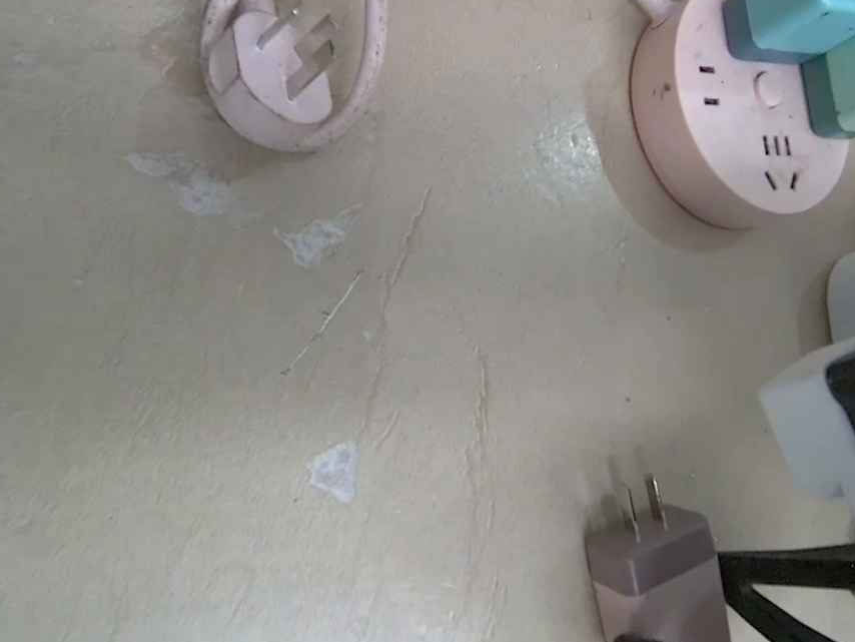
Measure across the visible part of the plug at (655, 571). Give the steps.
True size ≈ 4.5 cm
Opposite edges: (591, 584), (717, 560)
Apparent size = sqrt((717 - 591)^2 + (584 - 560)^2) = 128 px
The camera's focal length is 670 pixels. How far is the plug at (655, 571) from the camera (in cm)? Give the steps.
Distance from the camera = focal length * true size / apparent size = 670 * 4.5 / 128 = 23.6 cm
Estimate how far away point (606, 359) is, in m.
0.264
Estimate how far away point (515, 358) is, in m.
0.248
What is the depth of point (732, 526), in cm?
27.8
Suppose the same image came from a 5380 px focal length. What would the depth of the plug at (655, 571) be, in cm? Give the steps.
Distance from the camera = focal length * true size / apparent size = 5380 * 4.5 / 128 = 189.1 cm
